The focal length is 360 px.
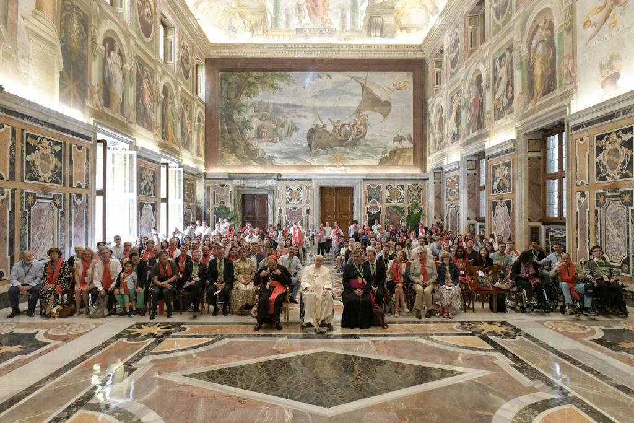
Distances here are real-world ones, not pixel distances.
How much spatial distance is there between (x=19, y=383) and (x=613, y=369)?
670cm

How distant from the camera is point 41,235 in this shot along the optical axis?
296 inches

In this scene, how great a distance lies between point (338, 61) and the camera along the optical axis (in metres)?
19.3

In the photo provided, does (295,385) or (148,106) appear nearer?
(295,385)

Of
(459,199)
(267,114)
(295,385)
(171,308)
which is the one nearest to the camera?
(295,385)

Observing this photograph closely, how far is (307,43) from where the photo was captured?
18984 mm

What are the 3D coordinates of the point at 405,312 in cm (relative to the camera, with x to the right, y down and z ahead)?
(171, 196, 694)

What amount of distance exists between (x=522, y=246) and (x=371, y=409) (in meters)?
8.82

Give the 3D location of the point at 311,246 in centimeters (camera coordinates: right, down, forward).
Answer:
(-29, 172, 1739)

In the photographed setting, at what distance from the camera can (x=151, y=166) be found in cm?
1235

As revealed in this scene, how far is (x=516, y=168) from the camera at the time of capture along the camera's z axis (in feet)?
34.4

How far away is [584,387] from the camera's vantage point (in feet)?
12.4

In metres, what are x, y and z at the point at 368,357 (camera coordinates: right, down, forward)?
(0.67, 1.90, 4.65)

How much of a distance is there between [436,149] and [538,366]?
14.9m

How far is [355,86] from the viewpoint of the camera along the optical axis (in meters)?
19.4

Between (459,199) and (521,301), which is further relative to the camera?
(459,199)

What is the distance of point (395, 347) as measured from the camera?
5035 millimetres

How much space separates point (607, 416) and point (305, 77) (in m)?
18.9

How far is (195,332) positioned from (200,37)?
53.6 feet

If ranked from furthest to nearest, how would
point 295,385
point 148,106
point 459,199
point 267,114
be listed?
point 267,114 → point 459,199 → point 148,106 → point 295,385

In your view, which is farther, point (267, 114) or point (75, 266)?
point (267, 114)

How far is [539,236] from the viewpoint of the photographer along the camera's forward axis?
10.2 metres

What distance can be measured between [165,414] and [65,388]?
1.32 meters
